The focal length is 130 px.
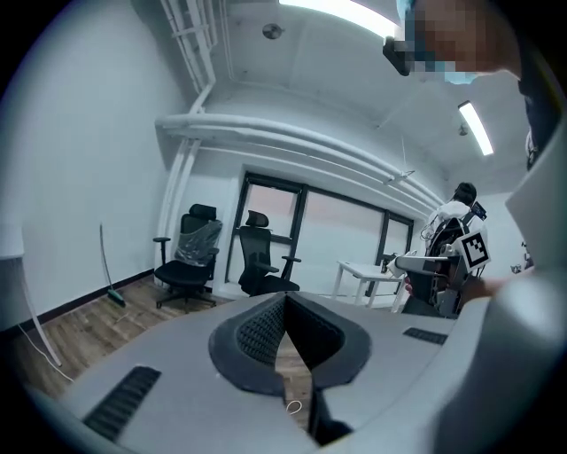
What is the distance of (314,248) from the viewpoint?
82.34 inches

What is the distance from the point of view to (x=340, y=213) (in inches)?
84.86

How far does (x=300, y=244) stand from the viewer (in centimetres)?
206.3

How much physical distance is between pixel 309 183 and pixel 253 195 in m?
0.874

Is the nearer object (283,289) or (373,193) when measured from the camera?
(283,289)

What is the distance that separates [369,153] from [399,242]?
6.838 feet

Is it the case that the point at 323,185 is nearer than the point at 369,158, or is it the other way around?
the point at 369,158

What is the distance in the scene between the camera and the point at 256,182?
195.1 centimetres

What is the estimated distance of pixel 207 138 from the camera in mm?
1364

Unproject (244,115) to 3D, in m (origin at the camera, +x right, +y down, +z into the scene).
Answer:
(-0.534, -1.524, 1.504)

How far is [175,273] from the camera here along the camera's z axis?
106.3cm

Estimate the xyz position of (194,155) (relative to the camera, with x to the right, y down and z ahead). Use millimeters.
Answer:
(-1144, -904, 1418)

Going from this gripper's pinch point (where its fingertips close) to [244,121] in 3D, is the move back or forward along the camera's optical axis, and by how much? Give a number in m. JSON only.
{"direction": "forward", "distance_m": 1.010}

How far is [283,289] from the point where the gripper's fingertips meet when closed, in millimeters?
1336

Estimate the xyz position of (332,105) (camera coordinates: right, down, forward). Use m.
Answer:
(0.793, -1.947, 1.666)

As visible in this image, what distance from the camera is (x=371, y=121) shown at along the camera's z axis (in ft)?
5.750

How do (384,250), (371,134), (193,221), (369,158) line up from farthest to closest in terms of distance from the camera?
(384,250)
(371,134)
(193,221)
(369,158)

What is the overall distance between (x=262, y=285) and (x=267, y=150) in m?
1.689

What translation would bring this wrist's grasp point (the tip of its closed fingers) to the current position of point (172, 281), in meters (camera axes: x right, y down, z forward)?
(-1.017, 0.451, 0.847)

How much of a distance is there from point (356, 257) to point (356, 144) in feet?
6.185

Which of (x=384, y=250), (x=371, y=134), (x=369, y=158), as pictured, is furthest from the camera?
(x=384, y=250)

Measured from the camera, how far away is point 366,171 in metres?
1.548

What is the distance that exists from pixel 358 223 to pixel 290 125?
189.5 centimetres

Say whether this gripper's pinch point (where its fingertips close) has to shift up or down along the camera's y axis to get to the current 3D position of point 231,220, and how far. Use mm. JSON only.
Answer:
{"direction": "up", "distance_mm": 130}

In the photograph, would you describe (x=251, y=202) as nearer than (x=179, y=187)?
No

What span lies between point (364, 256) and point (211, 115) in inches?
119.73

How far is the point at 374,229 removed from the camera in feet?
7.316
